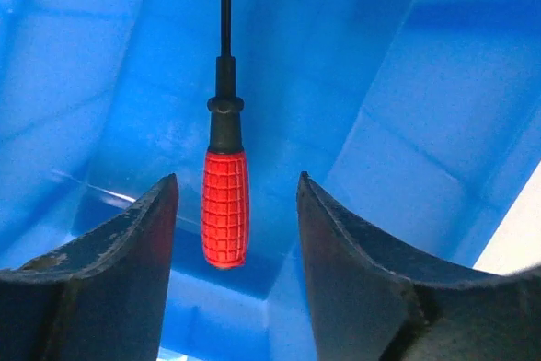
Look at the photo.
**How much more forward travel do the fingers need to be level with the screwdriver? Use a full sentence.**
To be level with the screwdriver, the gripper must still advance 0.4 inches.

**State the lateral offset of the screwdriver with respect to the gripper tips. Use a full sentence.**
Laterally, the screwdriver lies away from the gripper tips by 0.2 inches to the left.

